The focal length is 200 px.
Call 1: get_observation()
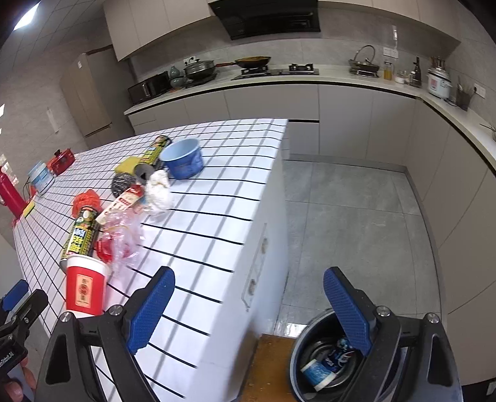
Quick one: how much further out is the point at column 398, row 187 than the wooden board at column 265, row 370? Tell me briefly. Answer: By about 960mm.
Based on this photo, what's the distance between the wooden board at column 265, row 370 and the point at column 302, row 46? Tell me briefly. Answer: Best guess: 2311mm.
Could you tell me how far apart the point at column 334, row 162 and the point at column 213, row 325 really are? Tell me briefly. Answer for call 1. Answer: Roughly 1823mm in a straight line.
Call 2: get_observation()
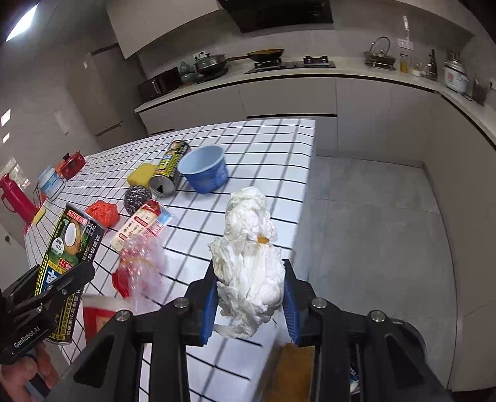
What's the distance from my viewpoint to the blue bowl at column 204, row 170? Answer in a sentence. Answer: I'd say 296mm.
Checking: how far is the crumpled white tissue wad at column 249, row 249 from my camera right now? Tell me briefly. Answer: Close to 86mm.
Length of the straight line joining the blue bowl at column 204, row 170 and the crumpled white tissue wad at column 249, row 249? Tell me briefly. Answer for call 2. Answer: Looks like 231mm.
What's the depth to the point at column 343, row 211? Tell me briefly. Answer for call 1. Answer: Depth: 1329mm.
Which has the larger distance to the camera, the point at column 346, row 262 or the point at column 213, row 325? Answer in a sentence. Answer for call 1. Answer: The point at column 346, row 262 is further away.
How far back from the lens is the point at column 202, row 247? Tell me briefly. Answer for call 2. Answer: About 257mm from the camera.
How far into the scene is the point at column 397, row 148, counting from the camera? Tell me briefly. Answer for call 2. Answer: 1332mm, roughly.
